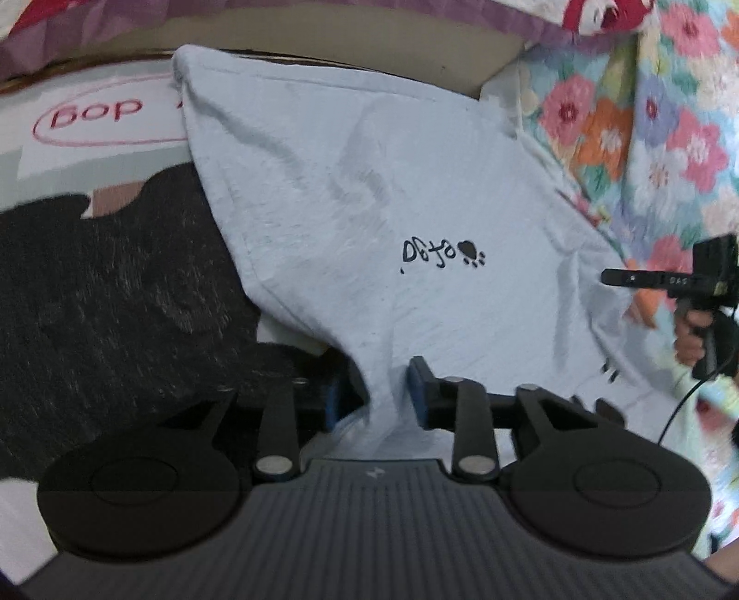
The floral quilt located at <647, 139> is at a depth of 0.49 m.
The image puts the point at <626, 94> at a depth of 0.47 m.
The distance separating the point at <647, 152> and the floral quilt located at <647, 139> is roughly 0.03 m.
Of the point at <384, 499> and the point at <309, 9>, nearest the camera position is the point at <384, 499>.
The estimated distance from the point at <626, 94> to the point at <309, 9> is 0.63 m.
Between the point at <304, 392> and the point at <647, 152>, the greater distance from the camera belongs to the point at <647, 152>.
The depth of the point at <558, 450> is 0.06 m.
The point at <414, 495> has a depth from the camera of 0.06 m.
